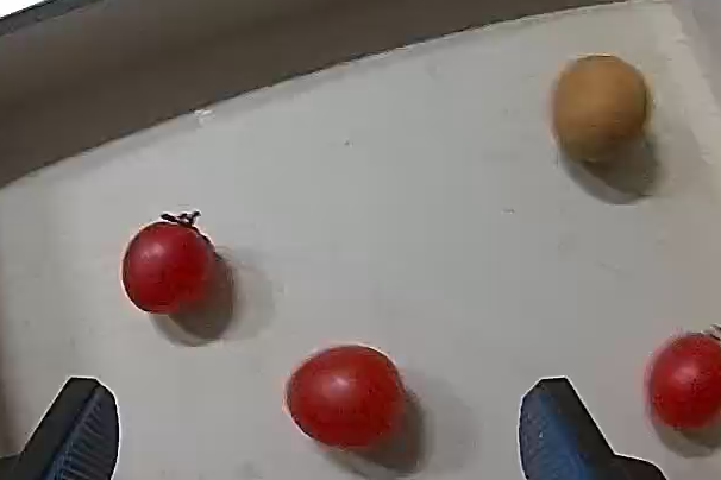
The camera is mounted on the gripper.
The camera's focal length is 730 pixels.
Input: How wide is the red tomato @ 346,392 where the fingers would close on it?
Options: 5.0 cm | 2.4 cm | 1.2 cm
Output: 2.4 cm
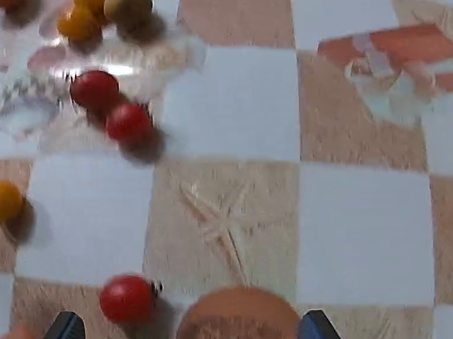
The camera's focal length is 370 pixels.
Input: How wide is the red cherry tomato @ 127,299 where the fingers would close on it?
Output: 2.2 cm
